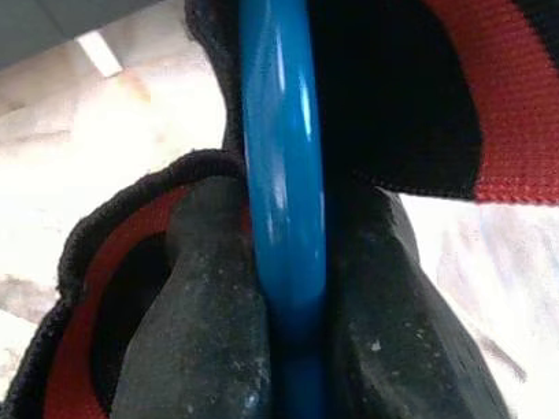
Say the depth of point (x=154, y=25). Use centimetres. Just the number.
103.2
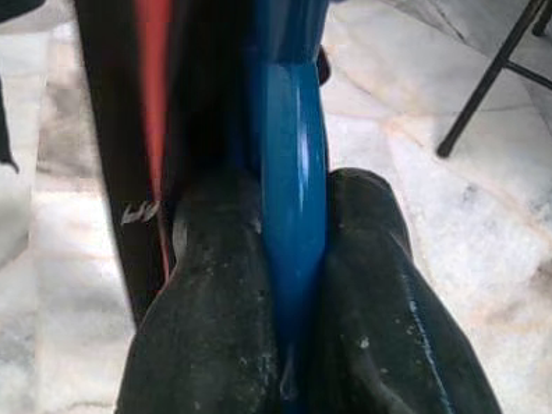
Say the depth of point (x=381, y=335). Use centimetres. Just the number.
6.2
